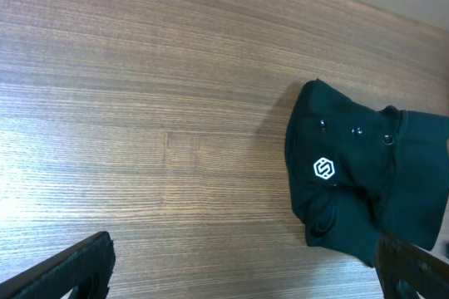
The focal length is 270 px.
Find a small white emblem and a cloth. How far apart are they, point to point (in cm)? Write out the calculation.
Small white emblem: at (324, 166), depth ≈ 31.5 cm
Cloth: at (367, 156), depth ≈ 30.9 cm
Offset in the image plane ≈ 4.9 cm
Depth offset = 31.5 − 30.9 = 0.6 cm
Total distance = √(offset in the image plane² + depth offset²) = √(4.9² + 0.6²) = 4.9 cm
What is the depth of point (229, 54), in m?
0.364
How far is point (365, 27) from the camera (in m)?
0.476
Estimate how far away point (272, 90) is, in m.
0.375
